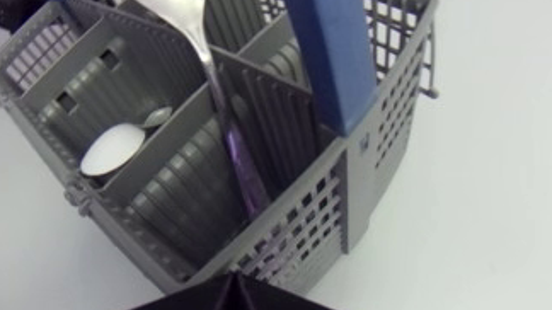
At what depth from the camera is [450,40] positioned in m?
0.28

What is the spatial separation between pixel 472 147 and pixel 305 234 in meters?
0.15

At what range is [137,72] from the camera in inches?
9.14

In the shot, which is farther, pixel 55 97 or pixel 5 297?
pixel 5 297

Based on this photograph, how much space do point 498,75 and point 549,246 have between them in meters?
0.13

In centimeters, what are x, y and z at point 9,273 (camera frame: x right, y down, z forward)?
(-21.9, 9.6, 25.4)

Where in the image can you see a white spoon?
(118, 149)

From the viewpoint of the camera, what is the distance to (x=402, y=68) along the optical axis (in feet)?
0.48

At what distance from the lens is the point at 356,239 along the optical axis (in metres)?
0.21

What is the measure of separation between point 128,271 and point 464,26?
324mm

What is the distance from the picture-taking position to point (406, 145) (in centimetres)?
22.9

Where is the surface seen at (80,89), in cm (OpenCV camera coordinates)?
(-11.8, -4.2, 21.3)

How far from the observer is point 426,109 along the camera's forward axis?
0.26m

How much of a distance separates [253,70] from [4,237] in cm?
28.0

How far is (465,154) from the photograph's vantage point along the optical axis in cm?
23.3

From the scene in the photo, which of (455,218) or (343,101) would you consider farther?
(455,218)

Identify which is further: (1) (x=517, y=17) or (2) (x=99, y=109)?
(1) (x=517, y=17)

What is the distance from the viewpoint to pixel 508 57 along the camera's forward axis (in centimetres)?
26.6
